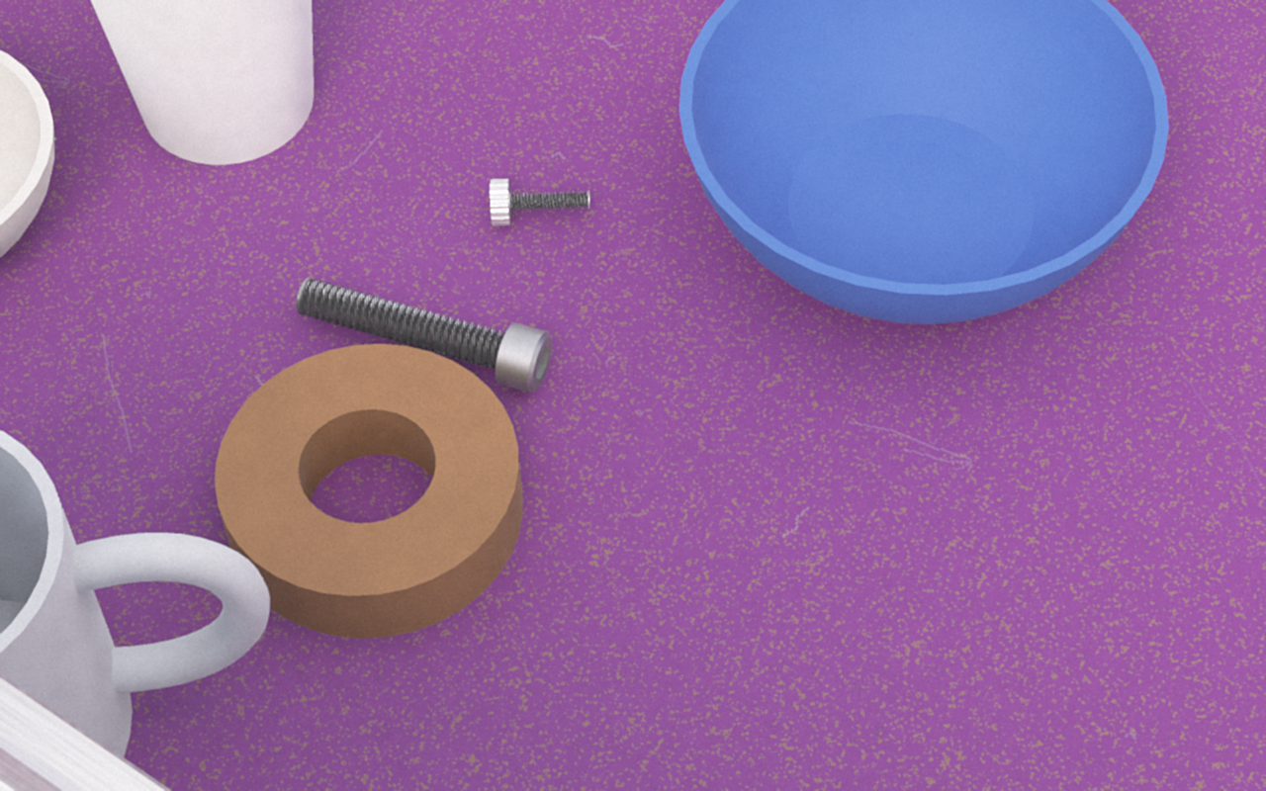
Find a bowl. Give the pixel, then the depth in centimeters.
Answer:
(924,145), 64.6 centimeters

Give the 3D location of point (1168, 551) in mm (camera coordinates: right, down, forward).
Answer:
(125, 36, 576)

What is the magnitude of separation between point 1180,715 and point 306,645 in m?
0.199

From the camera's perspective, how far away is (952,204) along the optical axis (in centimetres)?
63.4

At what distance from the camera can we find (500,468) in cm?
57.0

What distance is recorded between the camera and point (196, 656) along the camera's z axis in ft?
1.756

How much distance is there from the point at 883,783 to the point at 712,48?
19.2 cm

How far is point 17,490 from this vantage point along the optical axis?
1.711ft

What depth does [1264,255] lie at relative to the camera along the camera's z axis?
627 millimetres

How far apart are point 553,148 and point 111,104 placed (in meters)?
0.121

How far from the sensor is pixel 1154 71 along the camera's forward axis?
0.606 metres

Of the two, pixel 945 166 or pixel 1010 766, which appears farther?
pixel 945 166

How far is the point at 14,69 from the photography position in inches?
24.85

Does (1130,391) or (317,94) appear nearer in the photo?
(1130,391)

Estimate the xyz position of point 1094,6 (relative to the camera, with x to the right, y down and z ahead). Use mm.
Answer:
(116, -98, 621)

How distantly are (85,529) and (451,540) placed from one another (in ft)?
0.304

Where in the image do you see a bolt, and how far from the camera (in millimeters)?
(529, 201), 632 millimeters

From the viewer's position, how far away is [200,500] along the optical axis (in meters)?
0.589

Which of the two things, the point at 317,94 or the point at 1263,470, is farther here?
the point at 317,94
